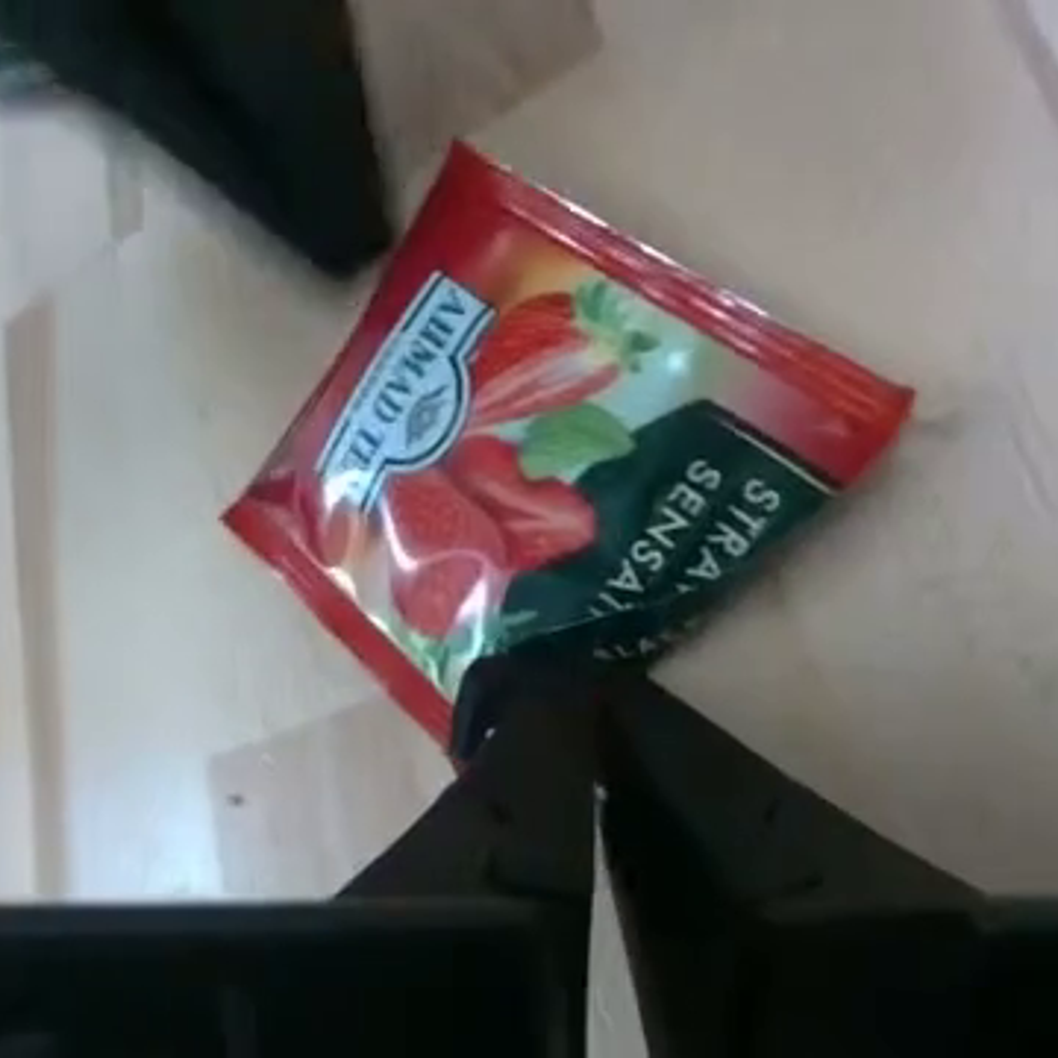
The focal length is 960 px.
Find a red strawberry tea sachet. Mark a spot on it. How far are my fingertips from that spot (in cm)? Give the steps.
Where the fingertips would meet: pixel (594, 695), depth ~ 10.9 cm
Red strawberry tea sachet: pixel (574, 436), depth ~ 10.9 cm
Forward = object depth - fingertip depth = 10.9 - 10.9 = 0.0 cm
Right of the fingertips ~ -0.2 cm
Down from the fingertips ~ -3.0 cm
Distance = sqrt(forward**2 + right**2 + down**2) = sqrt(0.0**2 + (-0.2)**2 + (-3.0)**2) = 3.0 cm
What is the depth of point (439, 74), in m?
0.14
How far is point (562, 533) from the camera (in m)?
0.11
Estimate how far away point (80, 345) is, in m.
0.18
